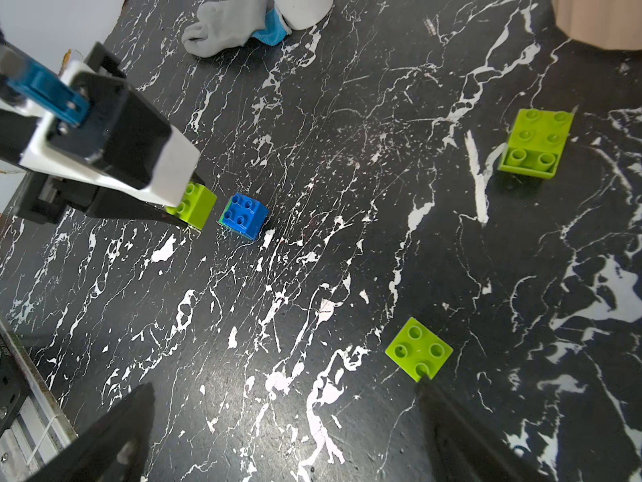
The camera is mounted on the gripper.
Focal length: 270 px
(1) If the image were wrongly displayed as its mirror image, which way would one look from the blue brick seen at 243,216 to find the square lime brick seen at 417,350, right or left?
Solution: left
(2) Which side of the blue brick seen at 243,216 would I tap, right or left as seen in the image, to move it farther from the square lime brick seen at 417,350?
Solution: right
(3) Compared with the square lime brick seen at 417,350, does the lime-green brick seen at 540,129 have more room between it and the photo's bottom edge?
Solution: yes
